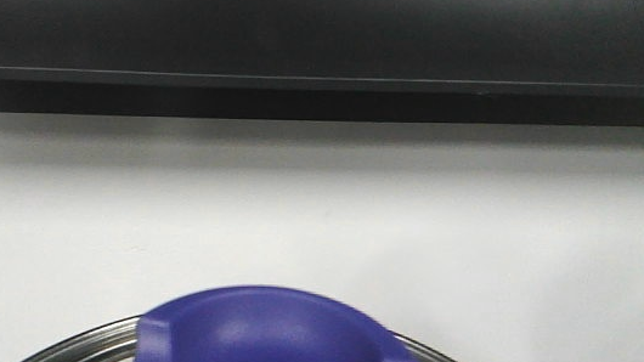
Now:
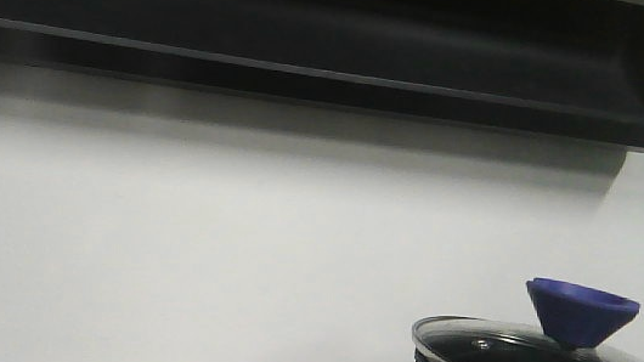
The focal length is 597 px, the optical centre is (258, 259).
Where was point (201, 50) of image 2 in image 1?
[235, 70]
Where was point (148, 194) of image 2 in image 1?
[183, 246]
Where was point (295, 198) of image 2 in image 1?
[383, 232]
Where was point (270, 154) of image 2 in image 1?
[345, 178]
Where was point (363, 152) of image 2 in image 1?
[482, 161]
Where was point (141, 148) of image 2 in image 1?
[167, 188]
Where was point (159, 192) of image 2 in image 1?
[197, 241]
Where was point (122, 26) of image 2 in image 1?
[112, 45]
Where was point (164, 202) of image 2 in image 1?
[204, 253]
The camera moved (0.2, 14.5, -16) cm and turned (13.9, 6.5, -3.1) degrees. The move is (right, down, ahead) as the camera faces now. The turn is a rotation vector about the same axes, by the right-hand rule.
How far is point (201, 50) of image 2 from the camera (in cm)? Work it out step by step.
Same point in image 1: (235, 70)
Lens distortion: small
With the camera's turn undone = (235, 70) rotated by (-13.9, -6.5, 3.1) degrees = (175, 217)
Shift in y = 217 − 50 = 167 px
Pixels from centre = 217 − 259 = -42 px
Depth = (focal length × move down − pixels from centre × move ahead) / shift = (597 × 14.5 − (-42) × (-16)) / 167 = (8656.5 − 672) / 167 = 7984.5 / 167 = 47.8 cm
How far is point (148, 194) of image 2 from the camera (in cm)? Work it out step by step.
Same point in image 1: (183, 246)
Lens distortion: small
With the camera's turn undone = (183, 246) rotated by (-13.9, -6.5, 3.1) degrees = (107, 388)
Shift in y = 388 − 194 = 194 px
Pixels from centre = 388 − 259 = 129 px
Depth = (focal length × move down − pixels from centre × move ahead) / shift = (597 × 14.5 − 129 × (-16)) / 194 = (8656.5 − (-2064)) / 194 = 10720.5 / 194 = 55.3 cm
